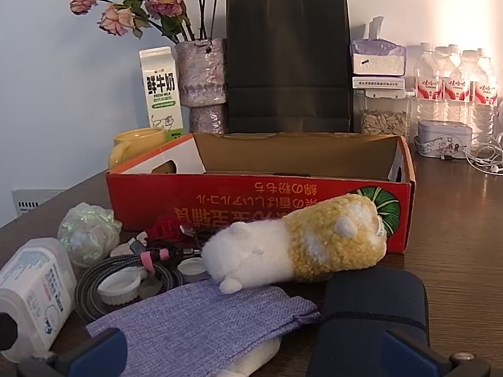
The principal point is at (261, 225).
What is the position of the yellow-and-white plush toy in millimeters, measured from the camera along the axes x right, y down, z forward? (54, -4, 247)
